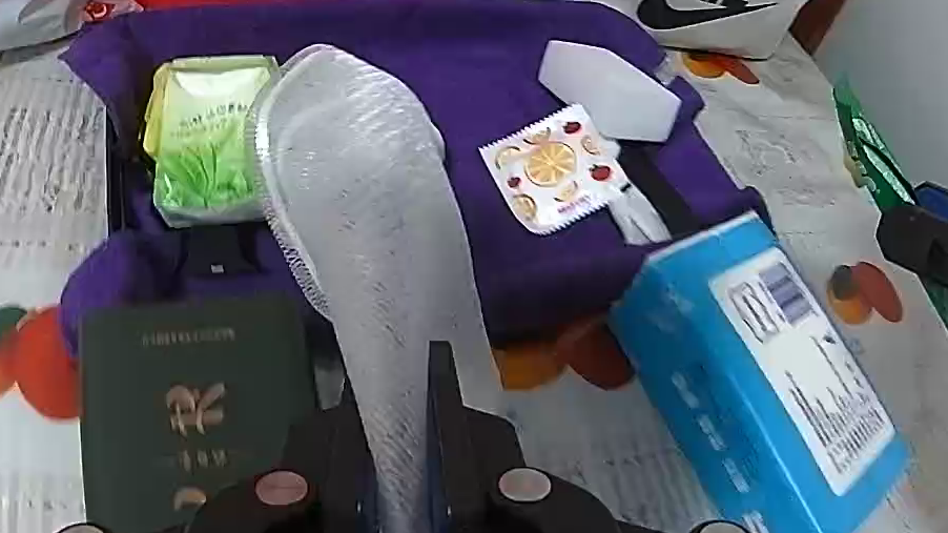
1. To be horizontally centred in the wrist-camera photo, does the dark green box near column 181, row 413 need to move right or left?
Right
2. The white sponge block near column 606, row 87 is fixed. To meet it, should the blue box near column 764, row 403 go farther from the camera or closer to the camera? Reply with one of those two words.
Farther
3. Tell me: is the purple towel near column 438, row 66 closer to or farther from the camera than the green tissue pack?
Farther
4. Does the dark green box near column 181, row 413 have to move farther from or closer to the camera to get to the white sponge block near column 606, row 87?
Farther
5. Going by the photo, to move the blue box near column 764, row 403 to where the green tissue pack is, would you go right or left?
Left
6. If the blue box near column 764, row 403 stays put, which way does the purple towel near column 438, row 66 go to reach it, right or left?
Right
